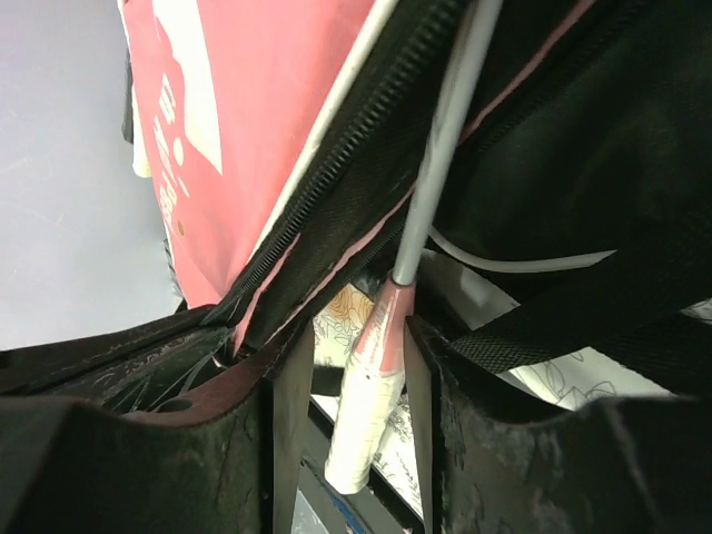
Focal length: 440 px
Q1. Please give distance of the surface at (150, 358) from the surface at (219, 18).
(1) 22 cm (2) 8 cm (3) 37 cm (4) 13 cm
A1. 4

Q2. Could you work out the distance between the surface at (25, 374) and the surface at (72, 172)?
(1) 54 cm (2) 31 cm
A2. 1

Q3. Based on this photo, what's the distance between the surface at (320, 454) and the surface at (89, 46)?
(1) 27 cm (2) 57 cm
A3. 2

